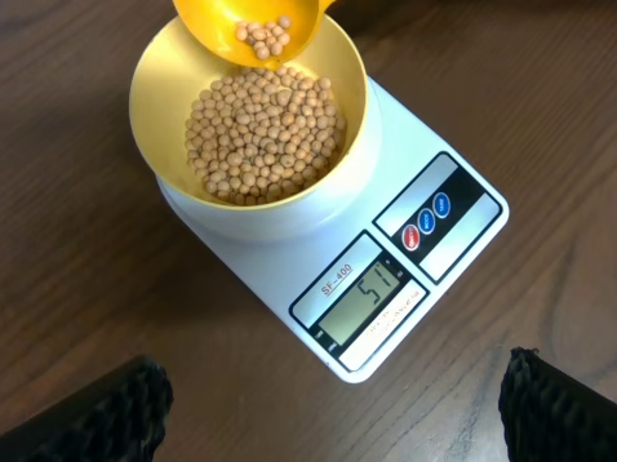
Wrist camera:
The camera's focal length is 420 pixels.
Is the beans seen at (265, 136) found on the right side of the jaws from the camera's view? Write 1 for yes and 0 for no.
0

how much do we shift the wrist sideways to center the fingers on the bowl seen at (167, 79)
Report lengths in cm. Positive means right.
-9

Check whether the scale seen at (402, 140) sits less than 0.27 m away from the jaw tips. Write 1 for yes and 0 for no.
1

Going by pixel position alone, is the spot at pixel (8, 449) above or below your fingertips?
below

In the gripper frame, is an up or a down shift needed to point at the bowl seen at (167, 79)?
up

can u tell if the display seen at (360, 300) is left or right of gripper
right

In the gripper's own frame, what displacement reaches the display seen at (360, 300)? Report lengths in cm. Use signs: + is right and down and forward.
1, 7, 14

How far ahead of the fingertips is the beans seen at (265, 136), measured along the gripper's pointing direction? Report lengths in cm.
18

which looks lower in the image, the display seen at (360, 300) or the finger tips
the finger tips

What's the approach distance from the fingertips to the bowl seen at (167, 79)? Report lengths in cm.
17

